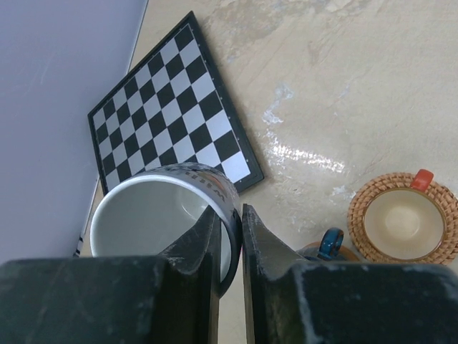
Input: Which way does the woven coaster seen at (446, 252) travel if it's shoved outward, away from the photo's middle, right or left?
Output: right
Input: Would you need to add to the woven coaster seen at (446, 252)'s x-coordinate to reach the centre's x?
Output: no
